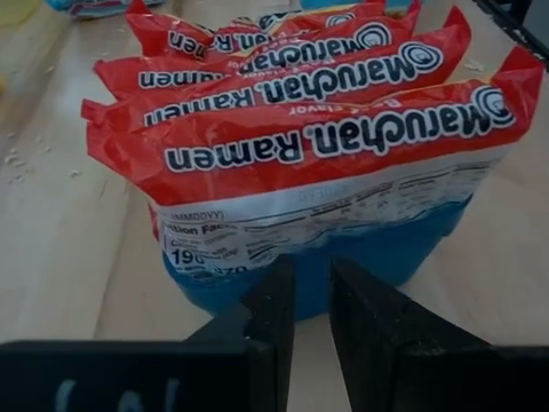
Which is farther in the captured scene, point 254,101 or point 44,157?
point 44,157

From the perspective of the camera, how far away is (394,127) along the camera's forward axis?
109mm

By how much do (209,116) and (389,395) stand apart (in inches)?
3.44

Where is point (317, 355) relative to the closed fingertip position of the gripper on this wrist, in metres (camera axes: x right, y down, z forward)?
(0.009, 0.053, 0.071)

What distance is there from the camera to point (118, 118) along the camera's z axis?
13.0 cm

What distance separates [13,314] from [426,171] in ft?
0.76

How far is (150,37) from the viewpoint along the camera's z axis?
17.2 cm

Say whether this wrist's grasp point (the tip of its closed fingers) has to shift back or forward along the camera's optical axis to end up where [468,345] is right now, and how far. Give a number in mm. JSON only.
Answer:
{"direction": "back", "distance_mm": 53}

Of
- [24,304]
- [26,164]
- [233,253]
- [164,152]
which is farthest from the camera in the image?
[26,164]

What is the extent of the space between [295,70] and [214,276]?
81 mm

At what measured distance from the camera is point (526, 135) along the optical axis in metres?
0.27

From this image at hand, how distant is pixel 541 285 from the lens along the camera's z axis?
191 mm

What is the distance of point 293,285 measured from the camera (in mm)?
84

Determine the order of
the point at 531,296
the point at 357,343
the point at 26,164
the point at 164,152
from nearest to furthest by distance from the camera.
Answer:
the point at 357,343 < the point at 164,152 < the point at 531,296 < the point at 26,164

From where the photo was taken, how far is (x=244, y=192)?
4.29 inches

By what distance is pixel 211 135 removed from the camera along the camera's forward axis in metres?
0.11

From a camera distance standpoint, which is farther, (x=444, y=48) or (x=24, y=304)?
(x=24, y=304)

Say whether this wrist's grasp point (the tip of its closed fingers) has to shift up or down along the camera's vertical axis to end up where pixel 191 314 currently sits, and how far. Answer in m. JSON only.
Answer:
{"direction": "down", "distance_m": 0.038}

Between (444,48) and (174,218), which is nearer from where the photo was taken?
(174,218)

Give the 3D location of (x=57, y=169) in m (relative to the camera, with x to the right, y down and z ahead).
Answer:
(-0.168, -0.028, 0.289)

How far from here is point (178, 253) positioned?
130 millimetres

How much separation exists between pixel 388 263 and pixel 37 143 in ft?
0.98

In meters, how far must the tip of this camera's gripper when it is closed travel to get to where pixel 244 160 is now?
0.04

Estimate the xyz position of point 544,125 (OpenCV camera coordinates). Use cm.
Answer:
(20.1, -6.0, 26.9)

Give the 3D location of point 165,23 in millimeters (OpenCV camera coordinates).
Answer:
(-51, -85, 174)

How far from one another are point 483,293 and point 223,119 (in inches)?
6.51

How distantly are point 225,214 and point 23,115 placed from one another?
1.094ft
